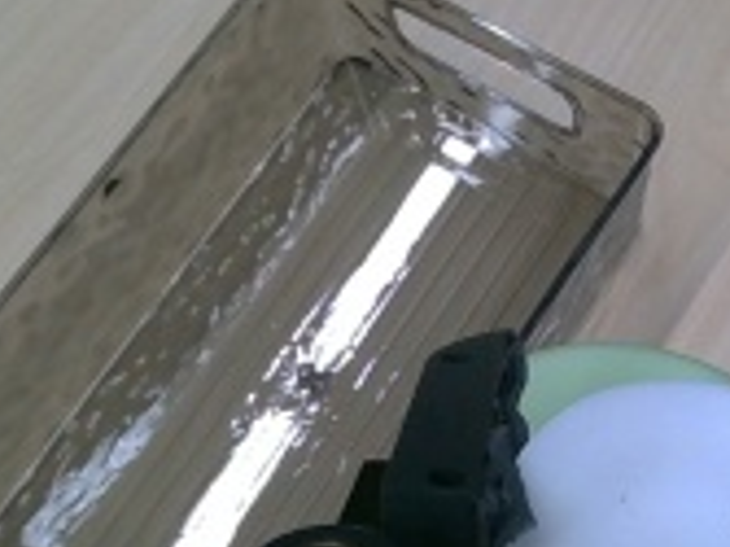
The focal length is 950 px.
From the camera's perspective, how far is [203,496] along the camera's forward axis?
0.377 meters

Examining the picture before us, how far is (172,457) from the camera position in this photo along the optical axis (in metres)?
0.385

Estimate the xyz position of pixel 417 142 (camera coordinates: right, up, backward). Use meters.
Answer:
(0.024, 0.055, -0.413)

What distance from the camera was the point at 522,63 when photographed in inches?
13.32

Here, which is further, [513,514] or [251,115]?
[251,115]

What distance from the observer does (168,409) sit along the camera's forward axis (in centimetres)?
39.3

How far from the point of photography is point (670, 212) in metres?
0.379

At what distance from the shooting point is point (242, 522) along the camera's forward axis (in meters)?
0.370

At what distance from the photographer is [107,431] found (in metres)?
0.395

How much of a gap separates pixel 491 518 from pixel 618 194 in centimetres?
23.8

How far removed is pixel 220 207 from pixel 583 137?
0.151 meters

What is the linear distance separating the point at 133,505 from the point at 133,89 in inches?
7.25

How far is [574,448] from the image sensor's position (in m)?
0.094

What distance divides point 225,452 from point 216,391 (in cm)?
2.5

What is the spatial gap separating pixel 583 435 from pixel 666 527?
0.018 m

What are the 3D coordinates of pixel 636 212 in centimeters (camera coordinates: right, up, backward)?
(9.9, 2.3, -33.9)

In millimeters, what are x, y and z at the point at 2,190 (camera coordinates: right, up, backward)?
(-151, 34, -449)

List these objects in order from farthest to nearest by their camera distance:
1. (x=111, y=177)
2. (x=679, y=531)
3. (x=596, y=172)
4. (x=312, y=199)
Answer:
(x=312, y=199) → (x=596, y=172) → (x=111, y=177) → (x=679, y=531)

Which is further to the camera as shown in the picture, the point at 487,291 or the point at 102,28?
the point at 102,28

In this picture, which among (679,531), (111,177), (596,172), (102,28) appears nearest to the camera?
(679,531)

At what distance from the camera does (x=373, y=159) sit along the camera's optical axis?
1.358 feet

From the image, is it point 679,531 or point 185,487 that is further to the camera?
point 185,487

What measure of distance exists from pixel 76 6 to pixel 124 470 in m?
0.219
